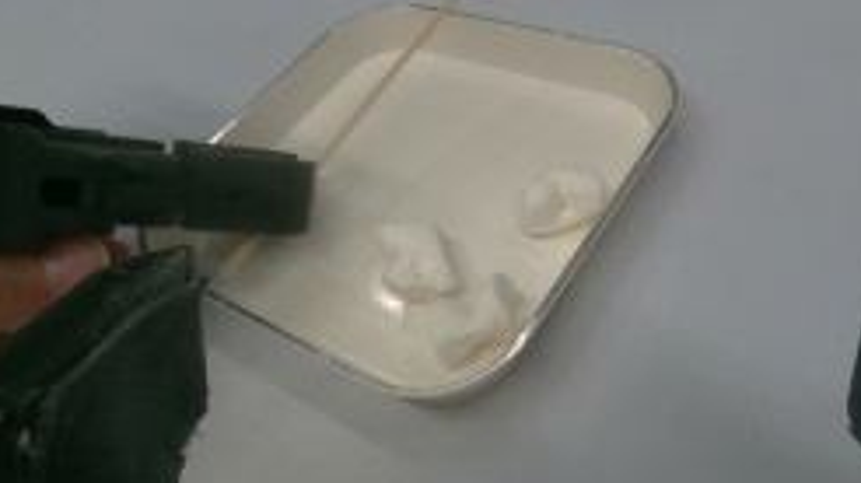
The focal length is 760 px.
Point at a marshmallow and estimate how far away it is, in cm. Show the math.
Position in the image: (561, 201)
Edges: (519, 213), (602, 185)
Apparent size = √((602 − 519)² + (213 − 185)²) = 88 px
Physical size ≈ 2.7 cm
Depth = focal length × physical size ÷ apparent size = 760 × 2.7 ÷ 88 = 23.3 cm
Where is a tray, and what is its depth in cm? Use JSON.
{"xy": [509, 103], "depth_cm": 28.7}
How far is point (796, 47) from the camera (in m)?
0.28
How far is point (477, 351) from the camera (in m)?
0.22
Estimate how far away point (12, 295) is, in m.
0.20
